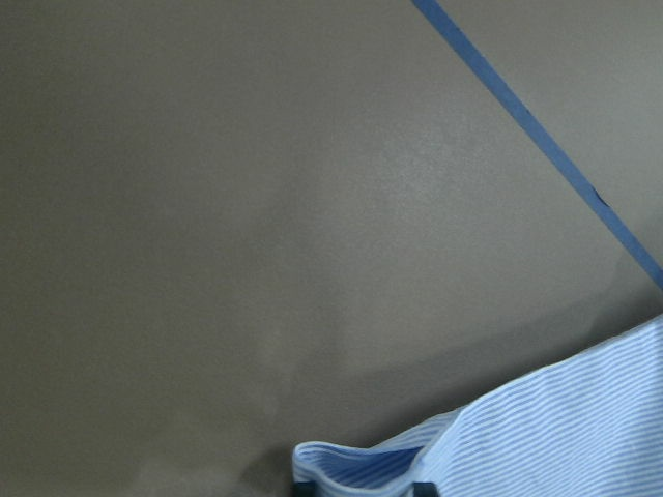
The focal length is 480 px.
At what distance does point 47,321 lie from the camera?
13.7cm

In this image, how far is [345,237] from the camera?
182mm

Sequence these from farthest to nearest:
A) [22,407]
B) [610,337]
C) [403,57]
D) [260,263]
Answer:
1. [610,337]
2. [403,57]
3. [260,263]
4. [22,407]

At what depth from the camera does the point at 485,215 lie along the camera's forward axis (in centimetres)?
21.3

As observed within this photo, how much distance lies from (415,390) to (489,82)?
13.8 cm

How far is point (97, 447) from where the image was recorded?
0.14m

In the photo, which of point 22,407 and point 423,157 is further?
point 423,157

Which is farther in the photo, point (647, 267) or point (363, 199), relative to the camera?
point (647, 267)

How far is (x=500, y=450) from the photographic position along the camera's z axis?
200 mm

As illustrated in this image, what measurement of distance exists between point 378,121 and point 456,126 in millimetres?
39

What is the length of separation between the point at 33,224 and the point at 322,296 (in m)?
0.09

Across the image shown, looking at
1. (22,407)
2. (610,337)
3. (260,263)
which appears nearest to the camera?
(22,407)

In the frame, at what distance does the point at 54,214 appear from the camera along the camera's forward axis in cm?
14.0

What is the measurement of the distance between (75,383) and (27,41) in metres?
0.10

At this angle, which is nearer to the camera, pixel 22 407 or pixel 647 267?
pixel 22 407

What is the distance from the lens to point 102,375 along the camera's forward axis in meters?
0.14

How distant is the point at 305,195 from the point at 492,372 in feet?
0.38

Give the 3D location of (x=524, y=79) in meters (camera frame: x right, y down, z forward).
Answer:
(0.090, -0.081, 0.225)

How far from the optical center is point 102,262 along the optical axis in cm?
14.4

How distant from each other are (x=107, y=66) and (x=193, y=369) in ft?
0.32

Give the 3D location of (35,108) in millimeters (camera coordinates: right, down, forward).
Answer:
(-85, -41, 138)

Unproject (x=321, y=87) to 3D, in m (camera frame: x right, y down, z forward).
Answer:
(-0.004, -0.061, 0.179)

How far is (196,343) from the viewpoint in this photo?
156mm
